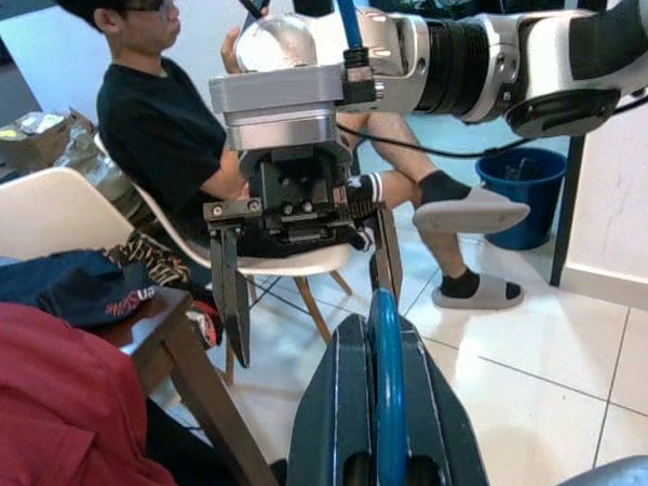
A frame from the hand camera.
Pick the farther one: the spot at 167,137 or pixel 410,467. the spot at 167,137
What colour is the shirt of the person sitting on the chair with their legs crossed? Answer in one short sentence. The shirt is black.
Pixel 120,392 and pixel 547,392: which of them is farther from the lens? pixel 547,392
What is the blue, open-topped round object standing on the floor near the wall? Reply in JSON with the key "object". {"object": "bucket"}
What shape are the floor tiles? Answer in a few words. Rectangular, with straight edges
